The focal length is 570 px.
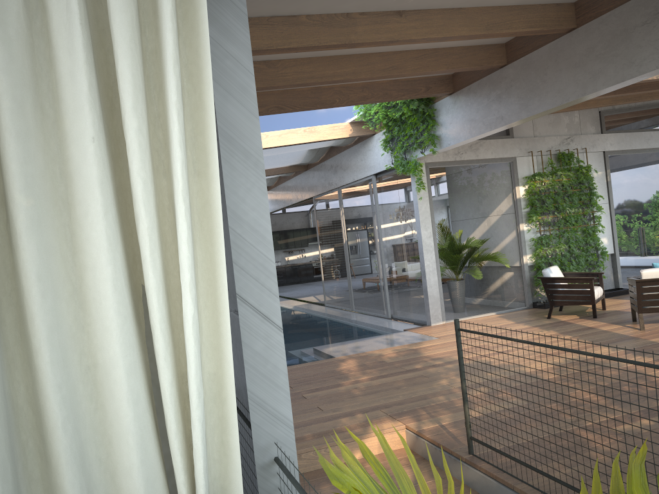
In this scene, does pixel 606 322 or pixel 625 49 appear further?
pixel 606 322

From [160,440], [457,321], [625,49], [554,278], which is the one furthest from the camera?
[554,278]

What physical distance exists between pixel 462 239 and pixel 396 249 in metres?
1.31

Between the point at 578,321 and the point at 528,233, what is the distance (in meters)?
2.26

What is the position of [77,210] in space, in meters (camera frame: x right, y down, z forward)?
(-0.68, -0.10, 1.54)

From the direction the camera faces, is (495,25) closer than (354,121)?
Yes

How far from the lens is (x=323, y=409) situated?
5.25 m

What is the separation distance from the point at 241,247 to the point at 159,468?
0.68 metres

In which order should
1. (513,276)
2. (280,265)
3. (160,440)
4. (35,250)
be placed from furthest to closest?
(280,265) > (513,276) > (160,440) > (35,250)

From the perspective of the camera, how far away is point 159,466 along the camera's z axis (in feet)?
5.29

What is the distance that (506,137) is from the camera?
988 cm

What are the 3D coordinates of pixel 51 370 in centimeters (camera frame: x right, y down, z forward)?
(-70, 31, 144)

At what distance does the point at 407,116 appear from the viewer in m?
8.44

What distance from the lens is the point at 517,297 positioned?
32.5 feet

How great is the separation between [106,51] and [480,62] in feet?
19.3

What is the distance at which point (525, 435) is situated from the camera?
4.06 m

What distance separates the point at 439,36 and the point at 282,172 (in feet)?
30.2

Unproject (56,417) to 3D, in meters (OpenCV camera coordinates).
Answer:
(-0.69, 0.43, 1.44)

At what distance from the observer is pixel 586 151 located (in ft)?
33.9

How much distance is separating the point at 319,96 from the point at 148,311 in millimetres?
5999

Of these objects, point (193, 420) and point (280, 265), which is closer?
point (193, 420)

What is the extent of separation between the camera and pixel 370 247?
1123cm

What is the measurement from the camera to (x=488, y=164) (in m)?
9.78
